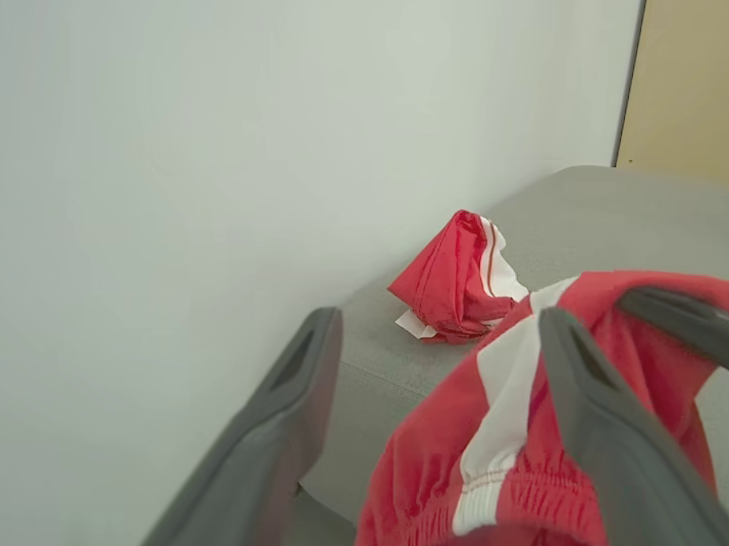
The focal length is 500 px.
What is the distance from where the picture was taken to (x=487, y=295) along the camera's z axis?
515 millimetres

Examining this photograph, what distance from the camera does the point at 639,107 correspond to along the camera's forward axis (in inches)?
66.14

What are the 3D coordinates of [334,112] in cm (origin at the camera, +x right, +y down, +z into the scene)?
(-3.7, -20.4, 65.0)

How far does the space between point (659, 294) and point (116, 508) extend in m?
0.609

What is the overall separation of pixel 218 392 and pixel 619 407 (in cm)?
61.9

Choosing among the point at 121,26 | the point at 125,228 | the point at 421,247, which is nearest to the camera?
the point at 121,26

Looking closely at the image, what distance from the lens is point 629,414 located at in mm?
76

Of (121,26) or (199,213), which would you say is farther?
(199,213)

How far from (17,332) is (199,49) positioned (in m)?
0.293

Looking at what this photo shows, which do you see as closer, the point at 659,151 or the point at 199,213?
the point at 199,213

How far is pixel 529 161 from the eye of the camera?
118.9 cm

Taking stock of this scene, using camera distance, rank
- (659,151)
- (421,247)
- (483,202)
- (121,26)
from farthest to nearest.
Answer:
1. (659,151)
2. (483,202)
3. (421,247)
4. (121,26)

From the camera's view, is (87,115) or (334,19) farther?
(334,19)

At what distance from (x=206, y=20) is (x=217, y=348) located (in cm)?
35.3

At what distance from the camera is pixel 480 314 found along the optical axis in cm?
51.4

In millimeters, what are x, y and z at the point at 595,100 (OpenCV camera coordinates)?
(716, -539, 1462)

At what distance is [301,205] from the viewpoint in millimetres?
654

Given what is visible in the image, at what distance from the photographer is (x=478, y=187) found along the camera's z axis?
101.5 cm

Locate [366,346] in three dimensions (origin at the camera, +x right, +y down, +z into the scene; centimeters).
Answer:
(0.4, 8.5, 58.3)

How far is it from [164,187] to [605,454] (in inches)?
19.97

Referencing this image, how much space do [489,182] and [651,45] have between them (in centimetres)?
108.0

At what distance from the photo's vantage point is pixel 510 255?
728 mm

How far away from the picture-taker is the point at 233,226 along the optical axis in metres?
0.591
